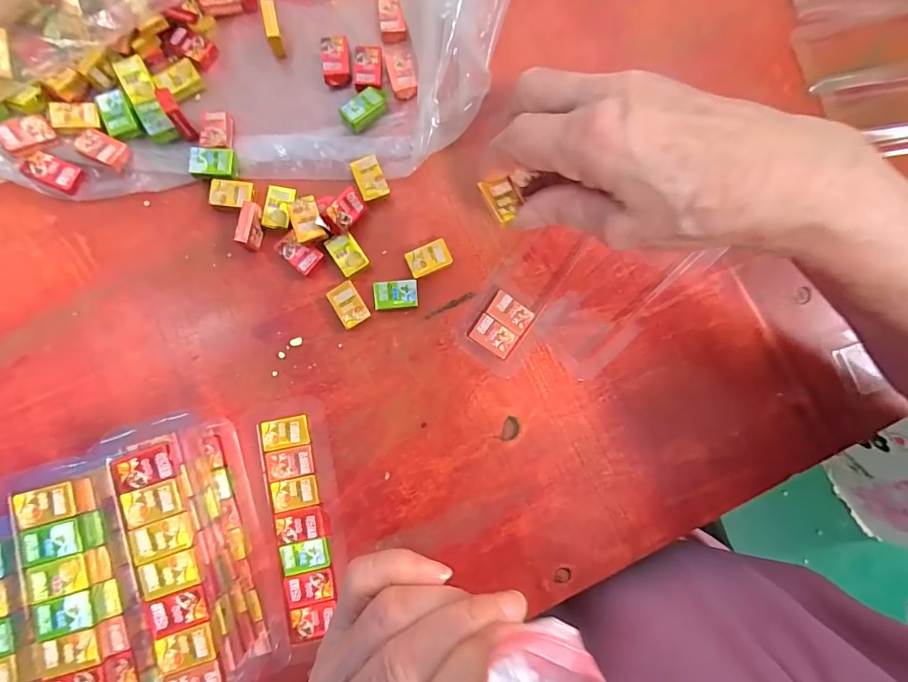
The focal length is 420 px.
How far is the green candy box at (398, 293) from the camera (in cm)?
25.5
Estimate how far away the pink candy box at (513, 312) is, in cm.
25.7
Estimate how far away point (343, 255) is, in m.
0.253
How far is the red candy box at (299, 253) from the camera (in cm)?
25.4
